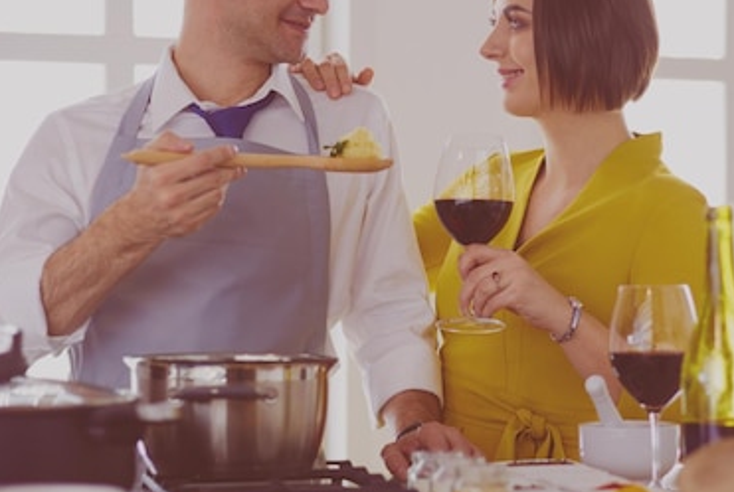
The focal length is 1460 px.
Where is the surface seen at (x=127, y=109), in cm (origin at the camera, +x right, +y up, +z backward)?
(-41, 23, -253)

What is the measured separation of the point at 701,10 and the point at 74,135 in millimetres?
2132

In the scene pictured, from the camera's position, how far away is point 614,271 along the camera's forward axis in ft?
7.61

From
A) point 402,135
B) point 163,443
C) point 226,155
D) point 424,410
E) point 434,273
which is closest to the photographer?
point 163,443

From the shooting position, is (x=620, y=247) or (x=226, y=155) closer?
(x=226, y=155)

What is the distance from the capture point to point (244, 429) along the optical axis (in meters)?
1.51

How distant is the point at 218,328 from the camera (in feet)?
7.65

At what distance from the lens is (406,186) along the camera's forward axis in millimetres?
3473

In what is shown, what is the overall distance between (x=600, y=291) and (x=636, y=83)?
1.30 ft

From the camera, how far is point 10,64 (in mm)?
3538

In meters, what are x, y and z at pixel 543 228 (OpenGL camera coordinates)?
(0.30, 0.03, -2.44)

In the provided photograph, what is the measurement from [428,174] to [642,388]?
6.39ft

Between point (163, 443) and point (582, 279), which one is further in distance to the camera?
point (582, 279)

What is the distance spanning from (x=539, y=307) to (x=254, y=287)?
1.67ft

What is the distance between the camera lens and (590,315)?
225 cm

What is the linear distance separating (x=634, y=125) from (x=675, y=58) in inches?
8.4

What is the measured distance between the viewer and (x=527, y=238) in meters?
2.46

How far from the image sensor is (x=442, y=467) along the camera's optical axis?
1.37m

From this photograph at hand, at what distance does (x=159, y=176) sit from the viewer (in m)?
1.91

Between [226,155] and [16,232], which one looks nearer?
[226,155]

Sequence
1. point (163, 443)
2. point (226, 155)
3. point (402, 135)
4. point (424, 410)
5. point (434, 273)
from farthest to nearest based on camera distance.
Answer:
point (402, 135), point (434, 273), point (424, 410), point (226, 155), point (163, 443)

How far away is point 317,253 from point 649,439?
3.10ft

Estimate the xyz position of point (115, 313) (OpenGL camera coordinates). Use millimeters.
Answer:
(-402, -108, -2348)
